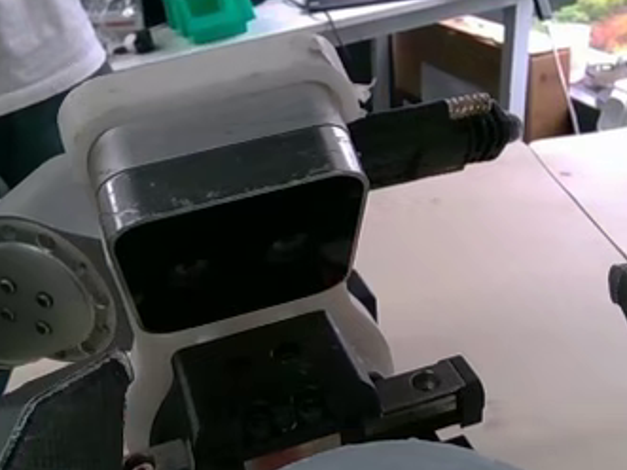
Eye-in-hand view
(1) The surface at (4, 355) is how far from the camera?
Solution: about 9.7in
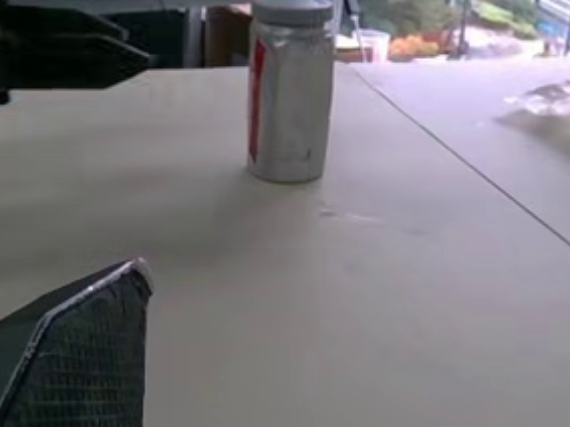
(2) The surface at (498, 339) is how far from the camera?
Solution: about 14.2in
